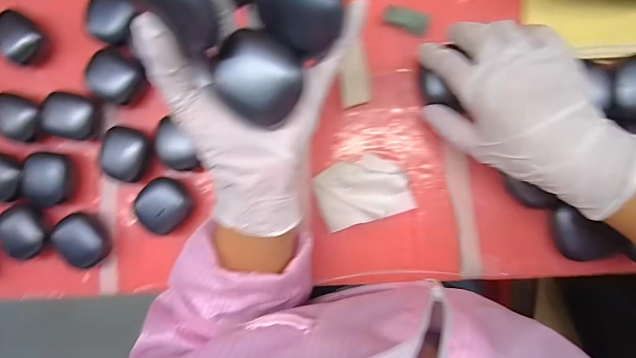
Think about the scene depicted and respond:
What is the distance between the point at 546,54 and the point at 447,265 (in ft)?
0.635

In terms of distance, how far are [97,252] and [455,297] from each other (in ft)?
1.124

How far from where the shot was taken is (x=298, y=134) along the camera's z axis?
22.6cm

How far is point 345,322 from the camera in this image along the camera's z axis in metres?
0.231

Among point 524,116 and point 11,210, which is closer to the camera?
point 524,116

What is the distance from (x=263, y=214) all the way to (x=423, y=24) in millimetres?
229

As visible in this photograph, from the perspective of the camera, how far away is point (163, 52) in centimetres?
19.2

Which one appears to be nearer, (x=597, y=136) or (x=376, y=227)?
(x=597, y=136)

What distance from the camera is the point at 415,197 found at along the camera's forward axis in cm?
33.6

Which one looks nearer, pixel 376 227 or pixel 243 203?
pixel 243 203

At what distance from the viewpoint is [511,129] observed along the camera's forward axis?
0.787ft

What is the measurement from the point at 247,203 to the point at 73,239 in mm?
234

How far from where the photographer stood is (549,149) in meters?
0.233

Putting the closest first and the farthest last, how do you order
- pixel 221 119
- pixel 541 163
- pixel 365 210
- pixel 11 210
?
pixel 221 119 < pixel 541 163 < pixel 365 210 < pixel 11 210

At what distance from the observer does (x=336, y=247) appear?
34.1cm

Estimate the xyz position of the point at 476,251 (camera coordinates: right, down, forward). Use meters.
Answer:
(0.147, 0.067, 0.327)

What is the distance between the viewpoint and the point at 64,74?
0.403 m

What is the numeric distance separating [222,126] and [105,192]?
240mm

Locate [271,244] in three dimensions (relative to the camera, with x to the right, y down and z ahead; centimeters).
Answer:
(-3.7, 5.1, 27.5)

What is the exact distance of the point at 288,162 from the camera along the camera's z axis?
0.226m

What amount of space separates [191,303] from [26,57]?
317 mm

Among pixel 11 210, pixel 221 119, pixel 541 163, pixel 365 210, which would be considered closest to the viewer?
pixel 221 119

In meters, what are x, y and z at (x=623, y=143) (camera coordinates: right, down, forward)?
(0.193, -0.022, 0.223)
